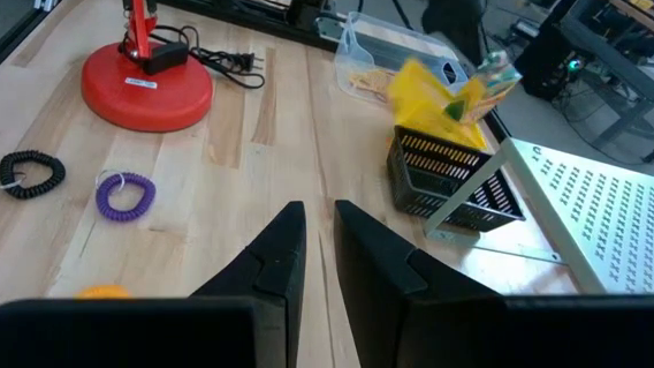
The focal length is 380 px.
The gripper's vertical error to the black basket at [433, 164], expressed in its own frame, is 136 millimetres down.
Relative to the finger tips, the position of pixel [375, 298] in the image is lower.
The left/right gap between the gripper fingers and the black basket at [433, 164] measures 185 millimetres right.
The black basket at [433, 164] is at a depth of 516 millimetres.
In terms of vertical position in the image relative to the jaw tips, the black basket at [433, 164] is further up.
